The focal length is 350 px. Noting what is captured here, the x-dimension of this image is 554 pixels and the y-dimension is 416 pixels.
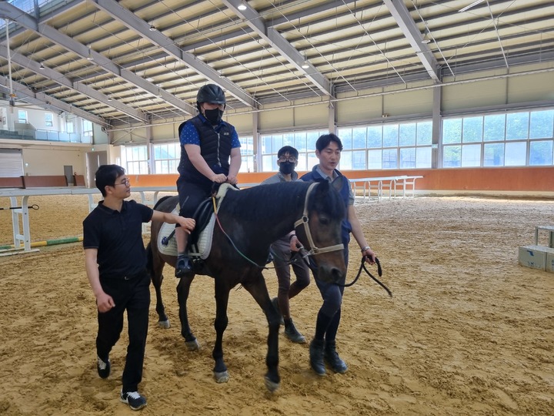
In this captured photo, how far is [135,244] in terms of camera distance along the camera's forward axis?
6.89ft

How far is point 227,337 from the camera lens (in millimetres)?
2887

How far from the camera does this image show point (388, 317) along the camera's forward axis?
3.23m

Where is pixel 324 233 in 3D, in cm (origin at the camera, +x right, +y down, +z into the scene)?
(26, 14, 192)

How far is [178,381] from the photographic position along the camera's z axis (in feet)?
7.41

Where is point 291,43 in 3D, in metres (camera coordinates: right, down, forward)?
(0.67, -7.71, 16.23)

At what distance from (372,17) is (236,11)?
5.35 metres

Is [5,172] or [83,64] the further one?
[5,172]

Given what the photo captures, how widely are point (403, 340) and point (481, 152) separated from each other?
1757 cm

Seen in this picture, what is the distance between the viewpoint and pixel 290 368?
94.7 inches

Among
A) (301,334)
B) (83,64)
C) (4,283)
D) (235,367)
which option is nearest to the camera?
(235,367)

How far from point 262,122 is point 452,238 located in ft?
60.3

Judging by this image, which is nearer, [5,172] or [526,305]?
[526,305]

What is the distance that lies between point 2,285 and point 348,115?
18.9 meters

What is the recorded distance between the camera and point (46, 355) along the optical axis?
102 inches

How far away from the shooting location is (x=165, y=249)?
105 inches

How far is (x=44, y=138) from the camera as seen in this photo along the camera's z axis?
3031 cm

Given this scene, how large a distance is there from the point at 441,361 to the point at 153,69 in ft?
71.7

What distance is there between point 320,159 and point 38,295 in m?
3.63

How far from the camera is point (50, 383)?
223 centimetres

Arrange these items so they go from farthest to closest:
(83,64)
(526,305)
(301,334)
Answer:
(83,64), (526,305), (301,334)

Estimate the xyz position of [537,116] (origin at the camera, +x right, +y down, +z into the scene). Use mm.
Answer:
(11863, -4153, 15750)

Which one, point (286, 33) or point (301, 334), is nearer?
point (301, 334)
